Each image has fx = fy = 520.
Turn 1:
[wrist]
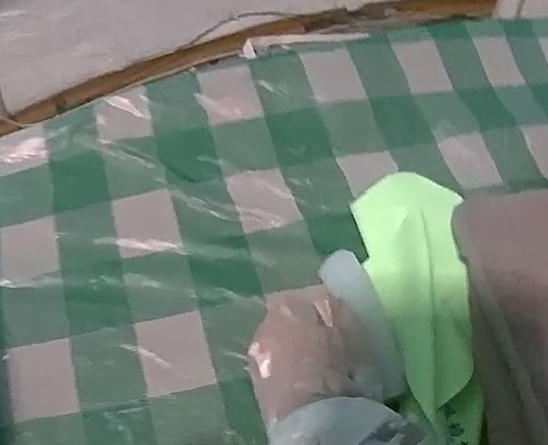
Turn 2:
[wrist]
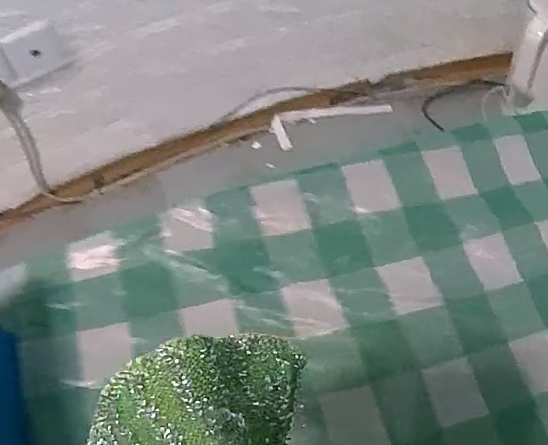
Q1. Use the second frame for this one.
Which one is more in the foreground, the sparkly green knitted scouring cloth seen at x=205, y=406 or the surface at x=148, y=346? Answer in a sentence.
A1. Between the sparkly green knitted scouring cloth seen at x=205, y=406 and the surface at x=148, y=346, the one closer to the camera is the sparkly green knitted scouring cloth seen at x=205, y=406.

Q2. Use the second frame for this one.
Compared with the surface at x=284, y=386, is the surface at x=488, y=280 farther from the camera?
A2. yep

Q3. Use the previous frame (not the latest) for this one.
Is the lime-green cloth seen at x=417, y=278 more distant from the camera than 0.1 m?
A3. yep

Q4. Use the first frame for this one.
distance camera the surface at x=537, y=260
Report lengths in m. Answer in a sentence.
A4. The range from the camera to the surface at x=537, y=260 is 0.202 m.

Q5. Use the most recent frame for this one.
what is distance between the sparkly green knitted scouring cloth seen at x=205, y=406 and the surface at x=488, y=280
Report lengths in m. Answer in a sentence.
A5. The sparkly green knitted scouring cloth seen at x=205, y=406 and the surface at x=488, y=280 sit about 0.248 m from each other.

